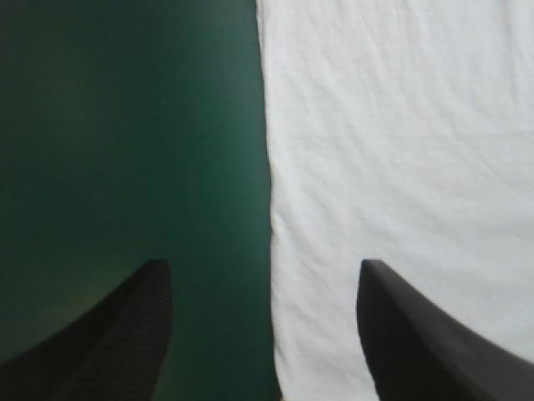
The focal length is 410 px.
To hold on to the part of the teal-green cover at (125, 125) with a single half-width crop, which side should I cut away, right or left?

Right.

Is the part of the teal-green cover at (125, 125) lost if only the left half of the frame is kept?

No.

